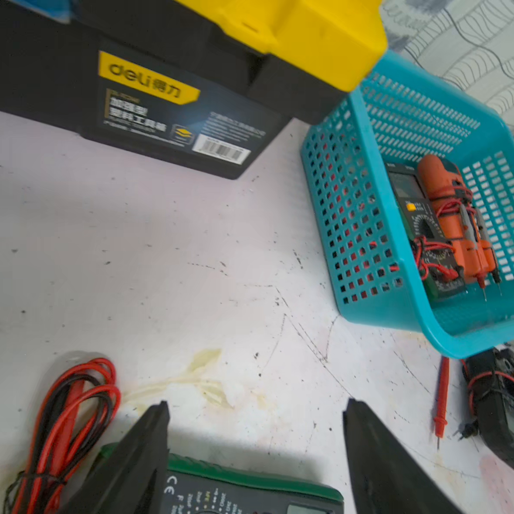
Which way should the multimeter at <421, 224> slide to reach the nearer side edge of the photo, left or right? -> right
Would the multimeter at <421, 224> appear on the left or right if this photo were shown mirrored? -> left
